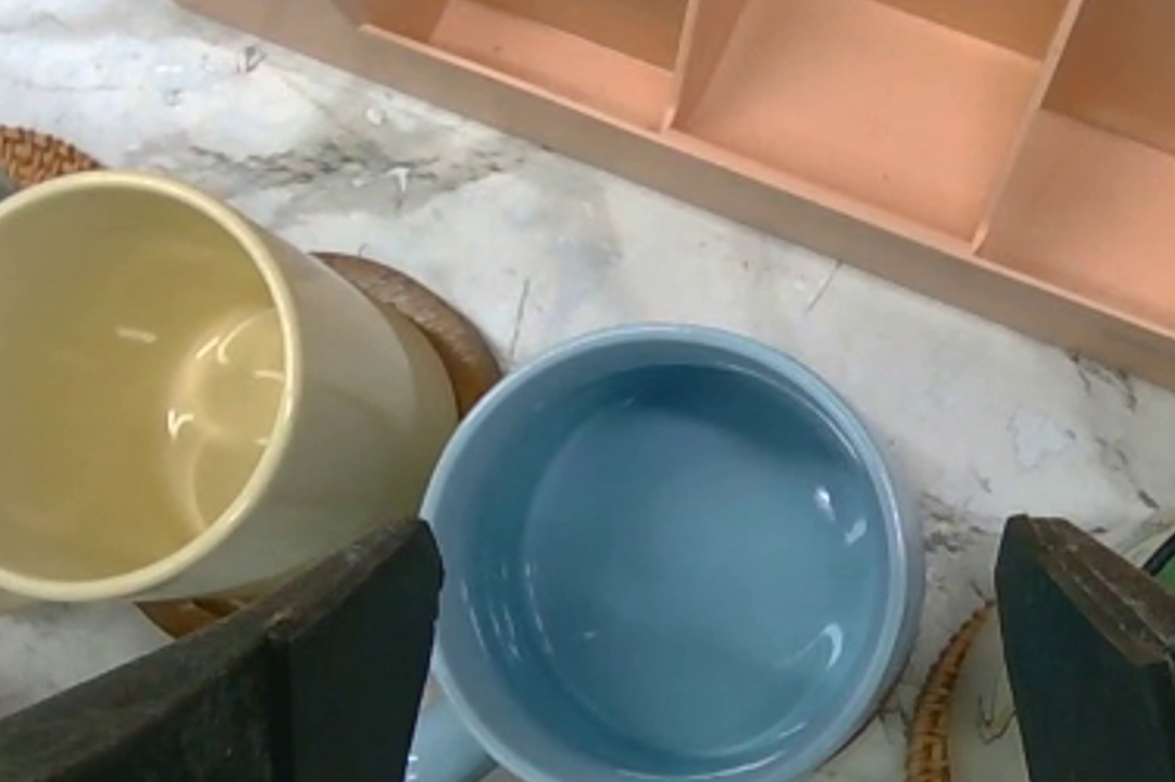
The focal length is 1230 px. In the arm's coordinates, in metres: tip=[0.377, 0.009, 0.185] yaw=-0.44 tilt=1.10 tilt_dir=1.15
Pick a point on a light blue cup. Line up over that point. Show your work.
Light blue cup: at (681, 537)
Where the gripper would land: (764, 603)
Gap right in the picture ≈ -0.020 m
Gap up in the picture ≈ 0.017 m
Picture right, in the arm's axes = (cos(yaw), sin(yaw)) = (cos(-0.44), sin(-0.44)) = (0.905, -0.426)
Picture up, in the arm's axes = (-sin(yaw), cos(yaw)) = (0.426, 0.905)
Move = gap right × picture right + gap up × picture up = -0.020 × (0.905, -0.426) + 0.017 × (0.426, 0.905) = (-0.011, 0.024) m
Goal = tip + move = (0.377, 0.009) + (-0.011, 0.024) = (0.366, 0.033) m
Length of the move = √((-0.011)² + 0.024²) = 0.026 m
Lined up before the move (within 0.02 m)? 0.026 ≥ 0.02, so no
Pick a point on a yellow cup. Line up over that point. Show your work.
Yellow cup: at (138, 400)
Where the gripper would land: (764, 603)
Gap right in the picture ≈ -0.149 m
Gap up in the picture ≈ 0.049 m
Picture right, in the arm's axes = (cos(yaw), sin(yaw)) = (cos(-0.44), sin(-0.44)) = (0.905, -0.426)
Picture up, in the arm's axes = (-sin(yaw), cos(yaw)) = (0.426, 0.905)
Move = gap right × picture right + gap up × picture up = -0.149 × (0.905, -0.426) + 0.049 × (0.426, 0.905) = (-0.114, 0.108) m
Goal = tip + move = (0.377, 0.009) + (-0.114, 0.108) = (0.263, 0.117) m
Length of the move = √((-0.114)² + 0.108²) = 0.157 m
Lined up before the move (within 0.02 m)? 0.157 ≥ 0.02, so no
